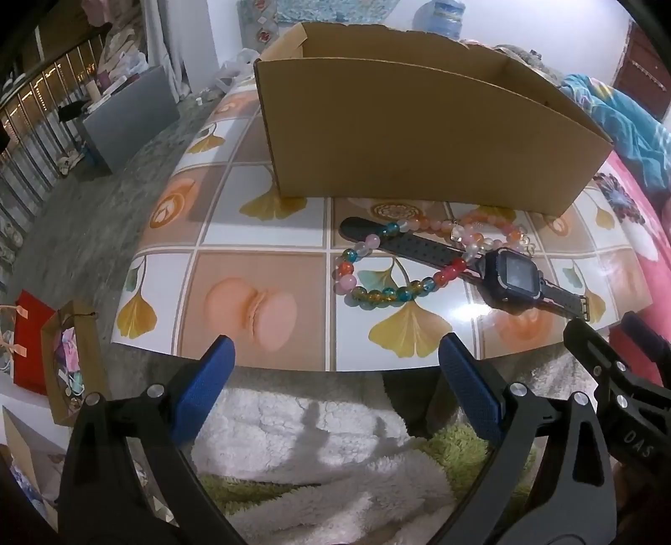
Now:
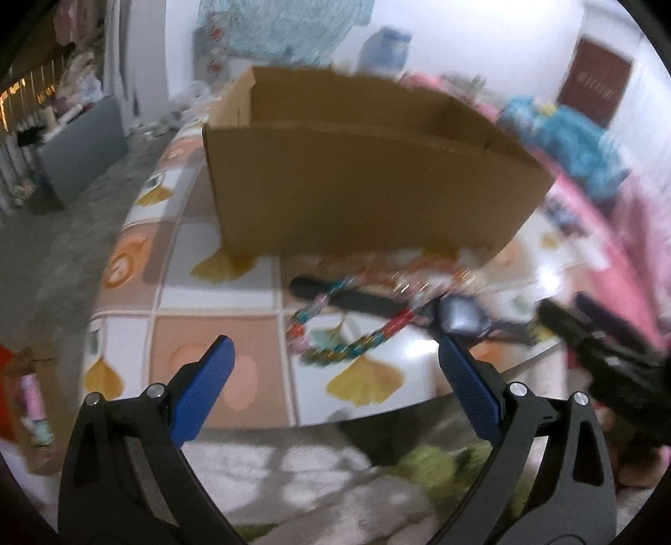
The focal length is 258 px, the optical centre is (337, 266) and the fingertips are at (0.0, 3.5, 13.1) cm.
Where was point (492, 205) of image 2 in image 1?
[551, 163]
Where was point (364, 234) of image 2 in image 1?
[419, 178]
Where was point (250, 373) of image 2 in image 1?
[289, 311]
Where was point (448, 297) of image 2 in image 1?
[504, 253]
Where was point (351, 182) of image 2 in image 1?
[408, 118]
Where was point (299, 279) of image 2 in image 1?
[351, 220]
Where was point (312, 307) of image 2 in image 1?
[362, 248]
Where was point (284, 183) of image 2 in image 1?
[338, 117]
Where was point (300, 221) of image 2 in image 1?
[354, 158]
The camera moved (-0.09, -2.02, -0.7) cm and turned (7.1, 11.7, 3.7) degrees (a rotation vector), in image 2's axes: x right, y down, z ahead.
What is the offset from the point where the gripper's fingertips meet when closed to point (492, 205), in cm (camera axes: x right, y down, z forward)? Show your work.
Match in image 1: (551, 163)
Lens distortion: too large to triangulate
Depth ≈ 19.4 cm
Right of the camera ≈ 13.7 cm
Down from the camera ≈ -5.5 cm
Offset = (right, down, depth) − fingertips = (13.7, -5.5, 19.4) − (0.0, 3.5, 13.1) = (13.7, -9.0, 6.3) cm
Between the fingers? no
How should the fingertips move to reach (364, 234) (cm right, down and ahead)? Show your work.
Match in image 1: (419, 178)
Lens distortion: too large to triangulate
Depth ≈ 20.3 cm
Right of the camera = (x − centre x) × depth / focal length = (364 − 337) × 20.3 / 258 = 2.1 cm
Down from the camera = (y − centre y) × depth / focal length = (234 − 266) × 20.3 / 258 = -2.5 cm
Offset = (right, down, depth) − fingertips = (2.1, -2.5, 20.3) − (0.0, 3.5, 13.1) = (2.1, -6.0, 7.2) cm
Between the fingers? no
